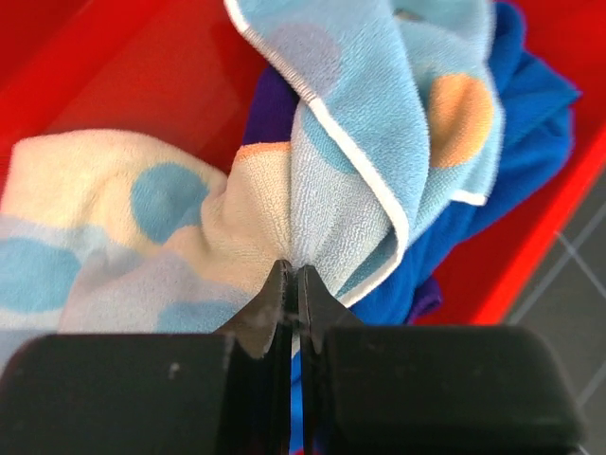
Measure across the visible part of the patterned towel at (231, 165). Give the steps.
Physical size ≈ 24.5 cm
Endpoints: (11, 165), (496, 165)
Apparent size = 496 − 11 = 485 px
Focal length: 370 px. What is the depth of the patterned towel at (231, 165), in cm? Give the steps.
Depth = focal length × physical size / apparent size = 370 × 24.5 / 485 = 18.7 cm
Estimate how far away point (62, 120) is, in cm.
20.7
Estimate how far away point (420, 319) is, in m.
0.211
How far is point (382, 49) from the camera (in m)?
0.151
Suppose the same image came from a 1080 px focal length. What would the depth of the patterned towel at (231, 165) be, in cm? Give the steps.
Depth = focal length × physical size / apparent size = 1080 × 24.5 / 485 = 54.6 cm
